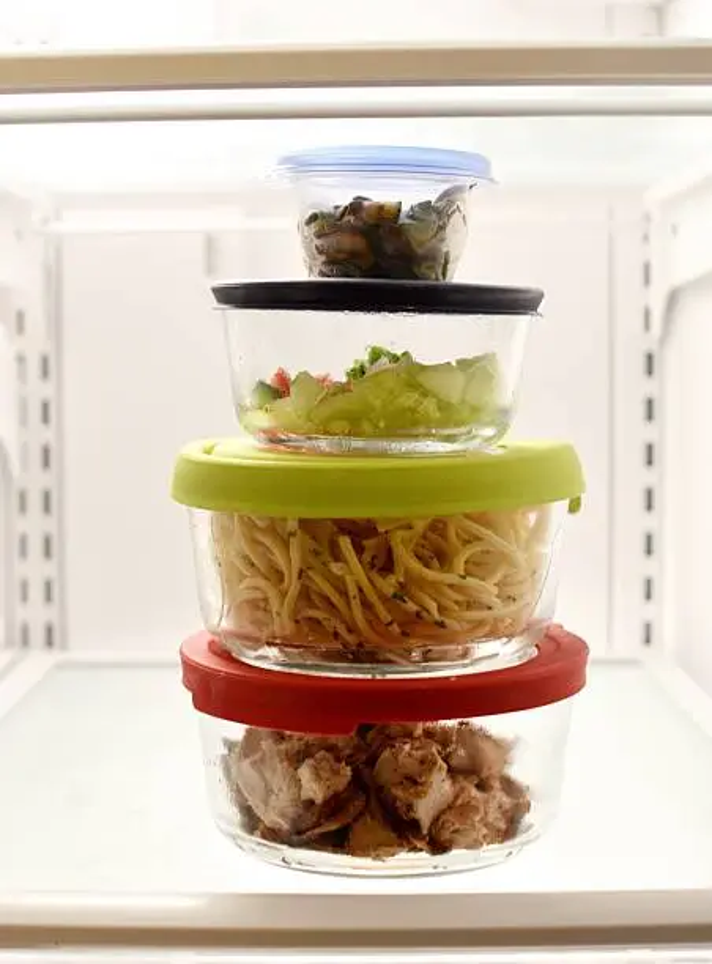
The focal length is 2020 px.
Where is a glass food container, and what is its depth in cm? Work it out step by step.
Position in the image: (378, 553)
Opposite edges: (196, 553), (555, 556)
Span in the image = sqrt((555 - 196)^2 + (556 - 553)^2) = 359 px
True span ≈ 15.4 cm
Distance from the camera = focal length * true span / span in the image = 2020 * 15.4 / 359 = 86.7 cm
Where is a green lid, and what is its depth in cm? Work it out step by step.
Position in the image: (374, 481)
Opposite edges: (175, 481), (582, 481)
Span in the image = 582 - 175 = 407 px
True span ≈ 17.3 cm
Distance from the camera = focal length * true span / span in the image = 2020 * 17.3 / 407 = 85.9 cm
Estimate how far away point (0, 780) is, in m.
1.01
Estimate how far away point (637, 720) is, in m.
1.13
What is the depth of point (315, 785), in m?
0.86
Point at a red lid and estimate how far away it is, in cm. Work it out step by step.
Position in the image: (374, 697)
Opposite edges: (194, 697), (585, 681)
Span in the image = sqrt((585 - 194)^2 + (697 - 681)^2) = 391 px
True span ≈ 16.7 cm
Distance from the camera = focal length * true span / span in the image = 2020 * 16.7 / 391 = 86.3 cm
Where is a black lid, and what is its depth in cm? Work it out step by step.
Position in the image: (380, 298)
Opposite edges: (213, 292), (541, 301)
Span in the image = sqrt((541 - 213)^2 + (301 - 292)^2) = 328 px
True span ≈ 13.9 cm
Distance from the camera = focal length * true span / span in the image = 2020 * 13.9 / 328 = 85.6 cm
